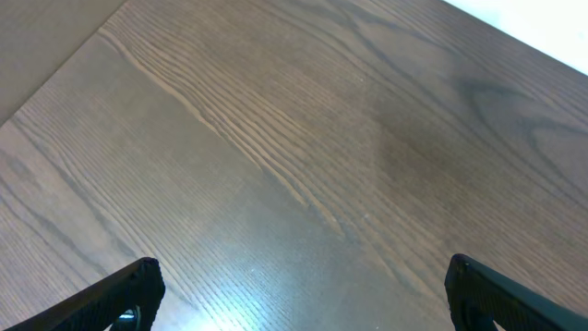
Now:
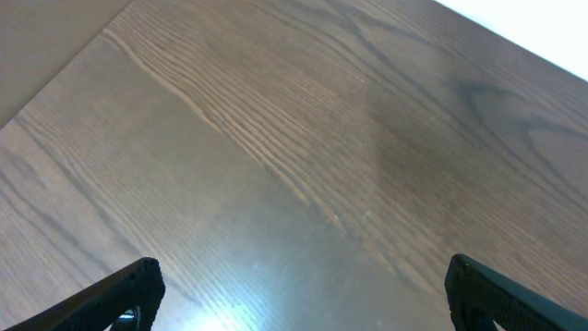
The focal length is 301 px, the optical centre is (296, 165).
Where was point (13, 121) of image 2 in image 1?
[9, 122]
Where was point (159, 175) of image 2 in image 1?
[155, 176]
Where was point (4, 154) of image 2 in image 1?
[0, 156]
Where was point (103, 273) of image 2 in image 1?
[100, 275]
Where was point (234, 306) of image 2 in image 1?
[230, 309]
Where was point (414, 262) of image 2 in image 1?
[413, 265]
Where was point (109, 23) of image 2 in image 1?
[105, 22]
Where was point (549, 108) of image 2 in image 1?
[554, 107]
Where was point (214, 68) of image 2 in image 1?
[211, 68]
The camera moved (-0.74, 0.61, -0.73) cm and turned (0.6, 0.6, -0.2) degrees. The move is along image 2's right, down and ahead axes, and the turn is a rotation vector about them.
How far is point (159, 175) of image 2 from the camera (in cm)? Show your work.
Same point in image 1: (155, 176)
Lens distortion: small
Corrected for the turn = (155, 176) rotated by (-0.6, -0.6, 0.2) degrees = (151, 179)
Shift in x = 151 − 159 = -8 px, too small to triangulate
Estimated depth ≈ 42.4 cm
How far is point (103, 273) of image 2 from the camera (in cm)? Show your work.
Same point in image 1: (100, 275)
Lens distortion: small
Corrected for the turn = (100, 275) rotated by (-0.6, -0.6, 0.2) degrees = (94, 279)
Shift in x = 94 − 103 = -9 px, too small to triangulate
Estimated depth ≈ 39.7 cm
